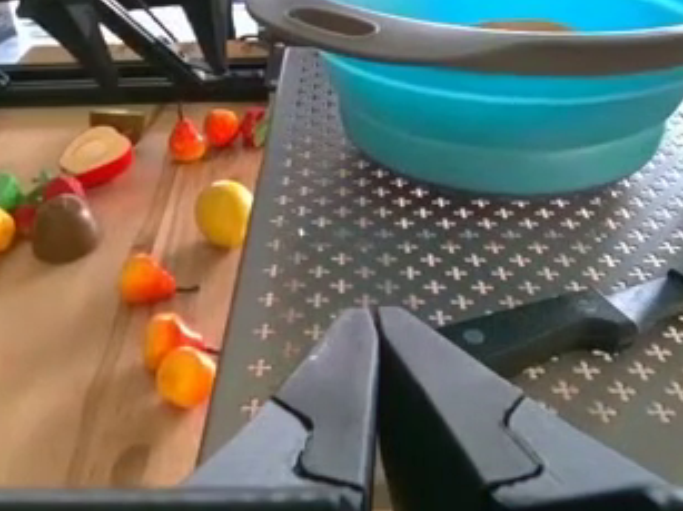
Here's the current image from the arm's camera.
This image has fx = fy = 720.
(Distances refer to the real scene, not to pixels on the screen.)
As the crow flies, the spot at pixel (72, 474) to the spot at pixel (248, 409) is 0.19 meters.
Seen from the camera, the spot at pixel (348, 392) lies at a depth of 0.08 meters.
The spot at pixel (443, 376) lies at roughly 0.08 meters from the camera.
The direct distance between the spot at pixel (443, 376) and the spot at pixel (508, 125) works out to 0.18 meters.
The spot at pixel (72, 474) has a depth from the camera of 0.35 meters.
